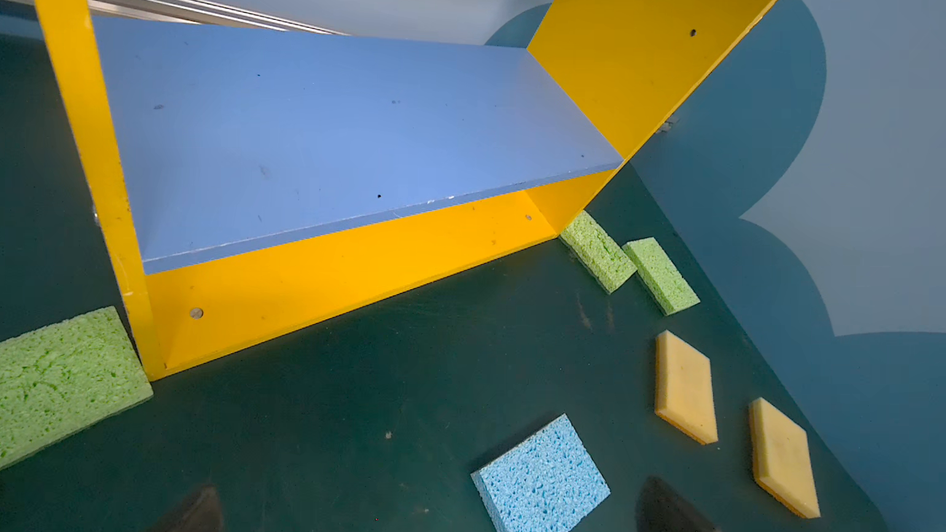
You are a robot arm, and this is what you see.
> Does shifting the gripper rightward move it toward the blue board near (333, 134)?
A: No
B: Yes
A
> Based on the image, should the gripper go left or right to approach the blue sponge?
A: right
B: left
A
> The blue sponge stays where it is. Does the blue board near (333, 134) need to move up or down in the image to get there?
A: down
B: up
A
